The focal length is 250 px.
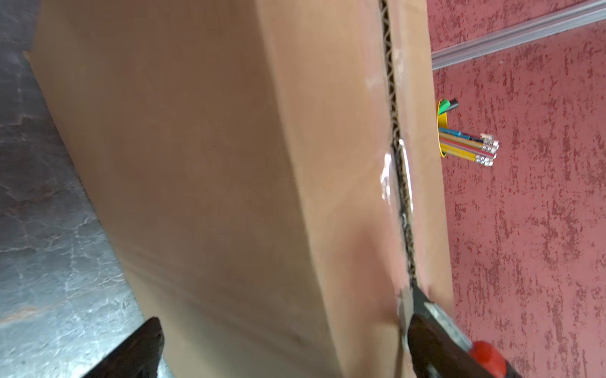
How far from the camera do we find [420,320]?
0.091 metres

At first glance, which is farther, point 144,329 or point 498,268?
point 498,268

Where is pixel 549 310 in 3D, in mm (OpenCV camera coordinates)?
(513, 239, 558)

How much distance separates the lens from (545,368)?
1.803ft

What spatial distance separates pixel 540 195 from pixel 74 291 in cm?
80.4

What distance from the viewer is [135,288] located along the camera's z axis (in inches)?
5.77

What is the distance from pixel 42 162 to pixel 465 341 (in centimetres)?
22.2

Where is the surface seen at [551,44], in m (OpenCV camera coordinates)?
(0.576, -0.316, 0.620)

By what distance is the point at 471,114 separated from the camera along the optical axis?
69.3 cm

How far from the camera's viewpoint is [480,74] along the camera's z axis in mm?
695

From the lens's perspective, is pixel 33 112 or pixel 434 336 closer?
pixel 434 336

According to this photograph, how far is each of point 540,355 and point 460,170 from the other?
40.1cm

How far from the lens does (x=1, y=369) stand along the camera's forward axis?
4.40 inches

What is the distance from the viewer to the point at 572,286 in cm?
54.4

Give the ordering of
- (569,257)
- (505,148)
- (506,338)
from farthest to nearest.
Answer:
1. (505,148)
2. (506,338)
3. (569,257)

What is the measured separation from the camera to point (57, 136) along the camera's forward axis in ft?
0.425

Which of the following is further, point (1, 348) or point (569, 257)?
point (569, 257)

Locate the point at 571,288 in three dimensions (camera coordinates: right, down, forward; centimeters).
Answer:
(54.2, 18.9, 54.5)

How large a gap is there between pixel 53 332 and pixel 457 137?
52.5cm

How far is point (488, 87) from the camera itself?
68.0 cm

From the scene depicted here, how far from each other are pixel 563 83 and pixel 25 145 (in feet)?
2.932

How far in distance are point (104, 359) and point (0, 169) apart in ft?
0.386

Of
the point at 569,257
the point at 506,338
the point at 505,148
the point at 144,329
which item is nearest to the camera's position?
the point at 144,329
